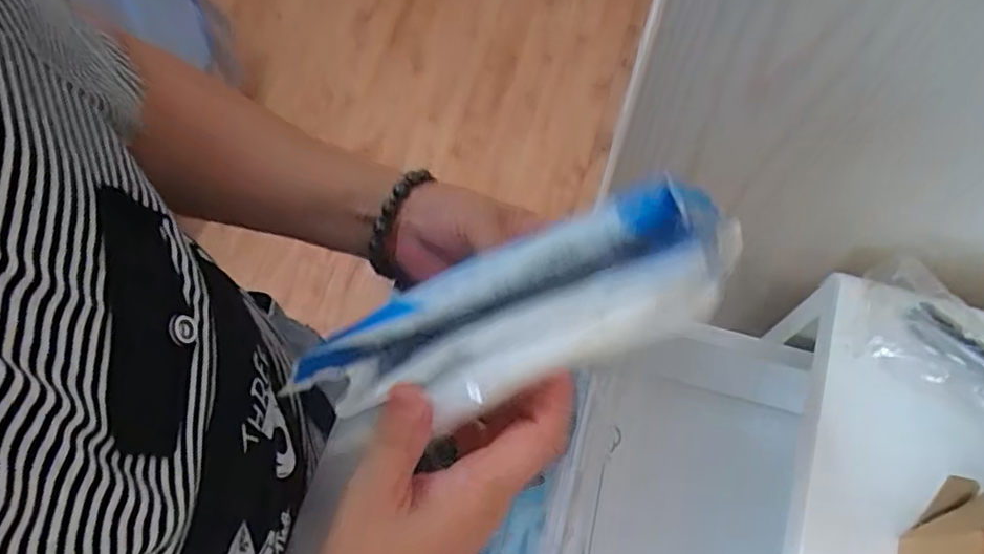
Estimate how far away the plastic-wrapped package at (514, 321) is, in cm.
28.2
